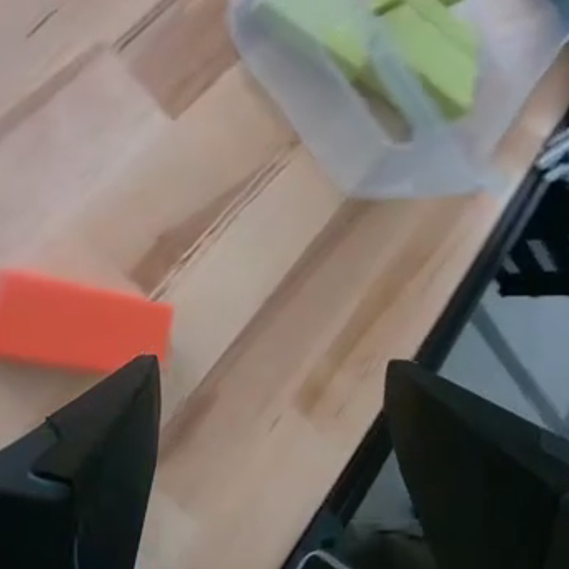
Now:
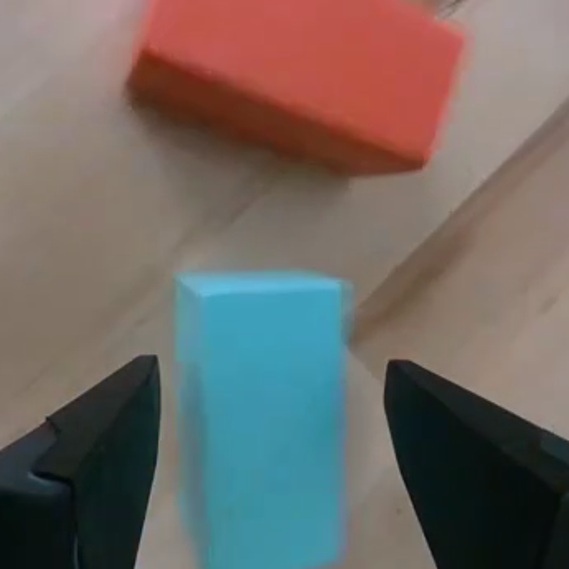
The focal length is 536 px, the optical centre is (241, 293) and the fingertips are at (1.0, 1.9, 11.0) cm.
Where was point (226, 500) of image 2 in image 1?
out of view
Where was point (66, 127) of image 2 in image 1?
out of view
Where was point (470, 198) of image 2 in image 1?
[211, 370]
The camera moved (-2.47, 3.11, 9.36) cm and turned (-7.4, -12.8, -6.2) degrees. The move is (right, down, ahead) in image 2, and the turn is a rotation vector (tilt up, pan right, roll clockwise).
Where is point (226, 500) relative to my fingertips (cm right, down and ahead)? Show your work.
Match in image 1: out of view, so can't triangulate
Estimated depth ≈ 10.5 cm
Right of the camera = (x - centre x) × depth / focal length = (226 - 241) × 10.5 / 536 = -0.3 cm
Down from the camera = (y - centre y) × depth / focal length = (500 - 293) × 10.5 / 536 = 4.1 cm
From the fingertips = (right, down, depth) - fingertips = (-0.3, 4.1, 10.5) - (1.0, 1.9, 11.0) = (-1.3, 2.2, -0.5) cm
Between the fingers? no
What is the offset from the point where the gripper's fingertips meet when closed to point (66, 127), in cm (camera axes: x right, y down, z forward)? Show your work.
Match in image 1: out of view, so can't triangulate
Estimated depth ≈ 11.6 cm
Right of the camera = (x - centre x) × depth / focal length = (66 - 241) × 11.6 / 536 = -3.8 cm
Down from the camera = (y - centre y) × depth / focal length = (127 - 293) × 11.6 / 536 = -3.6 cm
From the fingertips = (right, down, depth) - fingertips = (-3.8, -3.6, 11.6) - (1.0, 1.9, 11.0) = (-4.8, -5.5, 0.6) cm
Between the fingers? no
